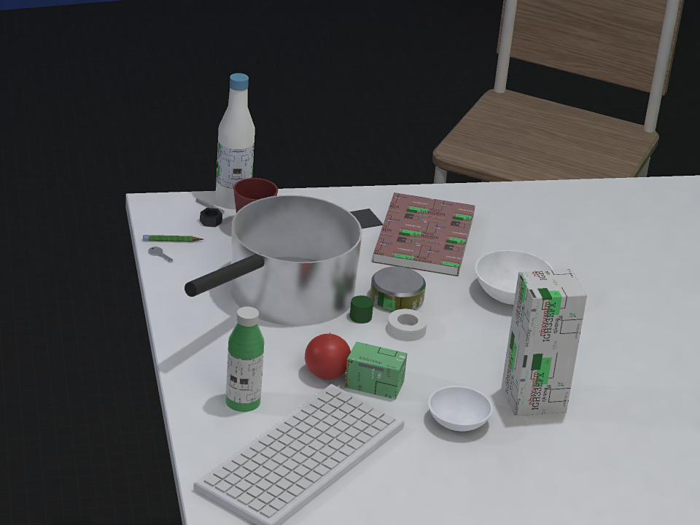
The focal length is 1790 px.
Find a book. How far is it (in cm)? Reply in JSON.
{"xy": [424, 234], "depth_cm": 293.9}
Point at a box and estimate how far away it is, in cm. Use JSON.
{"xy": [543, 341], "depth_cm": 250.1}
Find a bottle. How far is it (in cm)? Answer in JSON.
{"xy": [245, 362], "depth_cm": 247.8}
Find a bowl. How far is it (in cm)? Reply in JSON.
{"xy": [504, 272], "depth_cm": 286.6}
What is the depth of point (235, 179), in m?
2.962
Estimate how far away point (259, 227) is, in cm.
282.4
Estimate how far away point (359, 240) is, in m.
2.720
